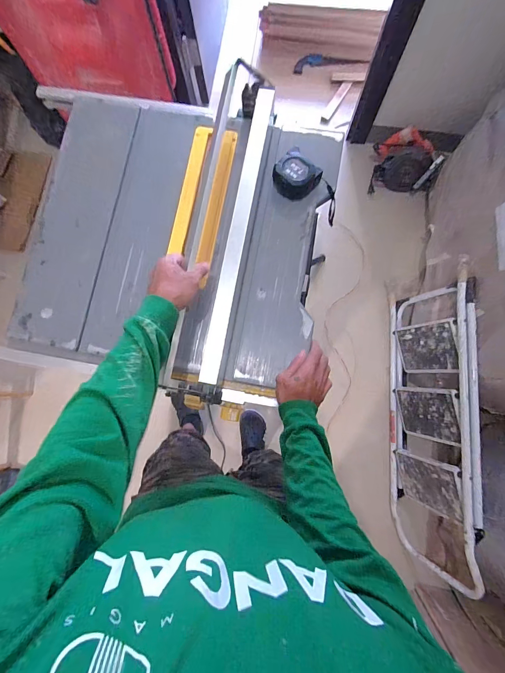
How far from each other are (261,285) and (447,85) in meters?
1.231

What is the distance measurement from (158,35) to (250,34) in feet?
2.451

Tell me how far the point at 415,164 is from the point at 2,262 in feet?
6.992

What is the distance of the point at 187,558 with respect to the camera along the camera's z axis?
0.280 m

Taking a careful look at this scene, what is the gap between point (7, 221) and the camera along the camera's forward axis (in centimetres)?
169.4

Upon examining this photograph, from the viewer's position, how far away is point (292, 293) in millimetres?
623

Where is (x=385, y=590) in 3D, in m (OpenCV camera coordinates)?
(0.151, 0.288, 0.357)

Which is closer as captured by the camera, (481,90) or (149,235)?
(149,235)

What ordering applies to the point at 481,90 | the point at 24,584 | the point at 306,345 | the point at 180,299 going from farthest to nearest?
1. the point at 481,90
2. the point at 306,345
3. the point at 180,299
4. the point at 24,584

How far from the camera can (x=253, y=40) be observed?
1.634 metres

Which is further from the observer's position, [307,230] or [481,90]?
[481,90]

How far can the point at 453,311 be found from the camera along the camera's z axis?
1155 millimetres

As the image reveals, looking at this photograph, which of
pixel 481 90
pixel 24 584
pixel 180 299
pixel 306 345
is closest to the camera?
pixel 24 584

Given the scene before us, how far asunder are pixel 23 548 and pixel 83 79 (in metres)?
1.677

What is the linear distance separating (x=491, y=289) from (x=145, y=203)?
106.5cm

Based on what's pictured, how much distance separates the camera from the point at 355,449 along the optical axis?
1.522 meters

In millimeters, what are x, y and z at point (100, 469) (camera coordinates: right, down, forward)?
(-166, 146, 345)

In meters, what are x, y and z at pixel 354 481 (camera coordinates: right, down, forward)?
(0.485, 0.685, 1.493)

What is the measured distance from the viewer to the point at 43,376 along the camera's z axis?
61.56 inches

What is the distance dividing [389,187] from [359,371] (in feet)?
2.934

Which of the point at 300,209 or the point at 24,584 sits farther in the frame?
the point at 300,209

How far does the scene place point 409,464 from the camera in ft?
4.254

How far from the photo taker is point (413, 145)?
1371mm
